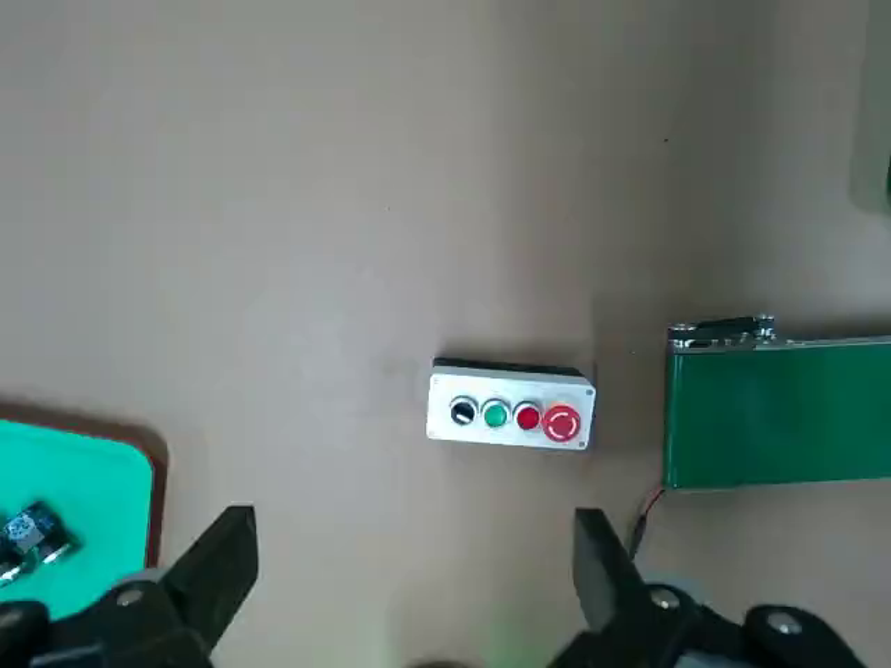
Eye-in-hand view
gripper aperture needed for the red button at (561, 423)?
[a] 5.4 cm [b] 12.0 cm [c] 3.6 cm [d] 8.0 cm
c
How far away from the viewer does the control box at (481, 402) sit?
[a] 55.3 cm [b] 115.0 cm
a
